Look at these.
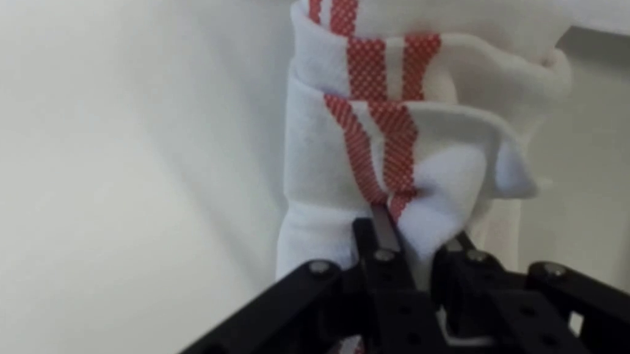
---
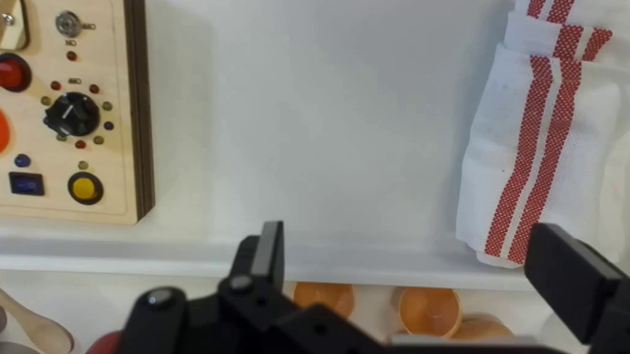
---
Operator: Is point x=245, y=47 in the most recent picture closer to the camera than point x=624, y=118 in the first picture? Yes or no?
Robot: No
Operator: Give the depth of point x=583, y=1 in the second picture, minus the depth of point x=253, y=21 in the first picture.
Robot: 5.7 centimeters
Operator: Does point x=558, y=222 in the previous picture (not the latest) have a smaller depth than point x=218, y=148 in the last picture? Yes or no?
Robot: Yes
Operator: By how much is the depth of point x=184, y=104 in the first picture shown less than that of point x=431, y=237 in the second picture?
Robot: 13.5 centimeters
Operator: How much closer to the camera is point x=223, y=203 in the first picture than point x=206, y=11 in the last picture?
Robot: 8.6 centimeters
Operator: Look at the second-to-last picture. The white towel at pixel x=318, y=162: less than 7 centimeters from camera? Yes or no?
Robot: No
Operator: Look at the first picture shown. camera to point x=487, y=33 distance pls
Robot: 13.3 centimeters
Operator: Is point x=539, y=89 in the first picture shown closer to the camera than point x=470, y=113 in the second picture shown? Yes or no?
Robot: Yes
